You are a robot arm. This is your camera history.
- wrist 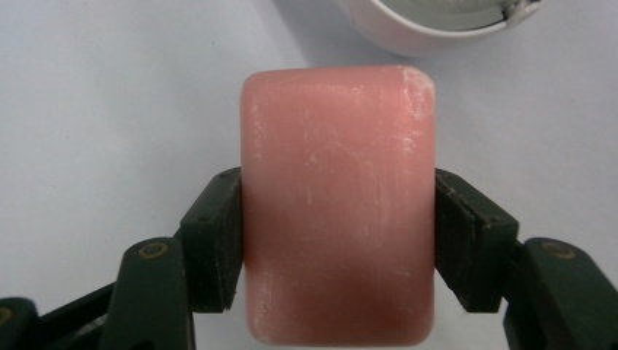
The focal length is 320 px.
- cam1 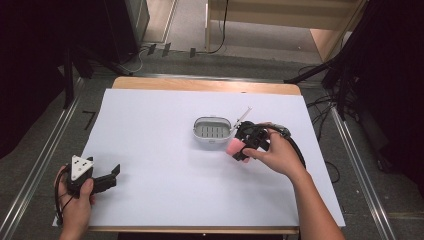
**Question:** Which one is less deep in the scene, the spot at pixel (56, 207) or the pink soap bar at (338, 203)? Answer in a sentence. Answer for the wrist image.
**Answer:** Between the spot at pixel (56, 207) and the pink soap bar at (338, 203), the lens is nearest to the pink soap bar at (338, 203).

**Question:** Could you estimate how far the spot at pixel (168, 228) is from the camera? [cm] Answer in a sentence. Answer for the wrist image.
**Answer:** The distance from the camera to the spot at pixel (168, 228) is 14.6 cm.

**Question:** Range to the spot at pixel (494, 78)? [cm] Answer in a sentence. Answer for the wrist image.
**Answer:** Seen from the camera, the spot at pixel (494, 78) lies at a depth of 13.5 cm.

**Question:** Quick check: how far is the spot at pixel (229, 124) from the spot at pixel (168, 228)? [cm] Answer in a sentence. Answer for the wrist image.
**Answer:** The 3D distance between the spot at pixel (229, 124) and the spot at pixel (168, 228) comes to 5.6 cm.

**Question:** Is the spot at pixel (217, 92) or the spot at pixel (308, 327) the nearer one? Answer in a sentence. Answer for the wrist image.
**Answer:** When the spot at pixel (217, 92) and the spot at pixel (308, 327) are compared by distance to the camera, the closer is the spot at pixel (308, 327).

